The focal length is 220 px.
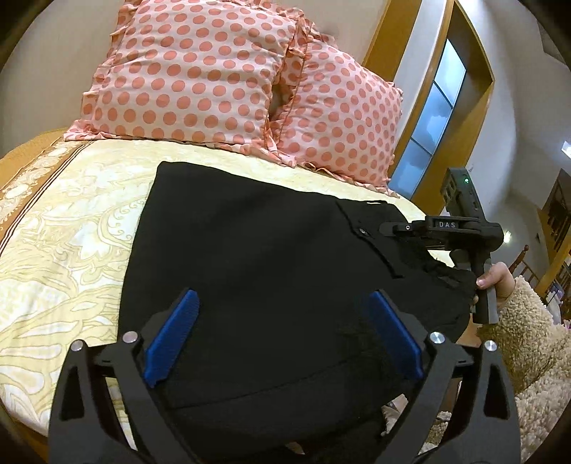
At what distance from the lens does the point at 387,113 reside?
53.1 centimetres

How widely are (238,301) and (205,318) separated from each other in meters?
0.025

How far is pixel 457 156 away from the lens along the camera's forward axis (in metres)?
1.266

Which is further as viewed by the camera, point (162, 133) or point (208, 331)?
point (162, 133)

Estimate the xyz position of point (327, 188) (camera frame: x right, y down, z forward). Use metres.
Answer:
(0.087, -0.093, 0.437)

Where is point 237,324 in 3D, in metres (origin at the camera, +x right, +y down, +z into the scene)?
(-0.027, 0.053, 0.118)

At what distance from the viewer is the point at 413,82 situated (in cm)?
64.7

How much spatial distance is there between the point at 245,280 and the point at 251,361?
0.189 feet

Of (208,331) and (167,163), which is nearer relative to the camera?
(208,331)

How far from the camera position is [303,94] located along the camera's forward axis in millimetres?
473

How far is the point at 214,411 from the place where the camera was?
7.0 centimetres

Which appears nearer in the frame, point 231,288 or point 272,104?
point 231,288

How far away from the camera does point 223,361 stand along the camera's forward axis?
0.096 meters

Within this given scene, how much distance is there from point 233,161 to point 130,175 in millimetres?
199

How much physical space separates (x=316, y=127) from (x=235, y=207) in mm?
396

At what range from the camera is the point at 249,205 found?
0.205 metres

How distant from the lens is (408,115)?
29.40 inches
